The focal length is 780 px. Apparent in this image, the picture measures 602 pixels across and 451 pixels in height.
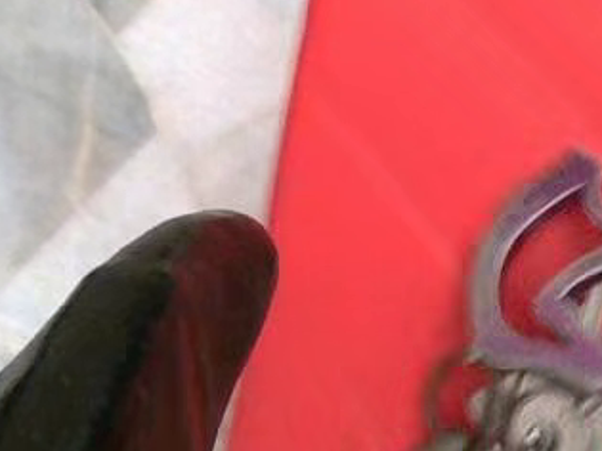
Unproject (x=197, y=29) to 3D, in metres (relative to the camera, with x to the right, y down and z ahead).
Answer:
(-0.104, -0.200, 0.800)

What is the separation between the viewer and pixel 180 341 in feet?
0.244

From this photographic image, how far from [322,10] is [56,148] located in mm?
641

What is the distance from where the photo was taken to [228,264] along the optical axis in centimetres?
9.2

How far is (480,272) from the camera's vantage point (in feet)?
0.598

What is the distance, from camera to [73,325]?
0.070 meters

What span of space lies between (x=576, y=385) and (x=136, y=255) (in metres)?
0.119

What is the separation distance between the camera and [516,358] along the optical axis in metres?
0.170

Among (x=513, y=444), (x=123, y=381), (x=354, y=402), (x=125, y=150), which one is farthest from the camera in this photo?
(x=125, y=150)

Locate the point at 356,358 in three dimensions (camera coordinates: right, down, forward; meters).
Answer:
(0.014, 0.034, 0.196)

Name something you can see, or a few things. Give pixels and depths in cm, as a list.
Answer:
- keys (547, 386): 16.7 cm
- purple carabiner (555, 270): 18.0 cm

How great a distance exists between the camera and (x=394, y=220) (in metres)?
0.203

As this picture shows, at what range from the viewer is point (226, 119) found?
759mm

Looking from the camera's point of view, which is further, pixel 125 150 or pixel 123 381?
pixel 125 150

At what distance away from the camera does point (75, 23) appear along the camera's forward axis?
33.73 inches

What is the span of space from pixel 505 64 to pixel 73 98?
0.695 metres

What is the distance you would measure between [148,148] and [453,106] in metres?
0.608

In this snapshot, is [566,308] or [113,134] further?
[113,134]
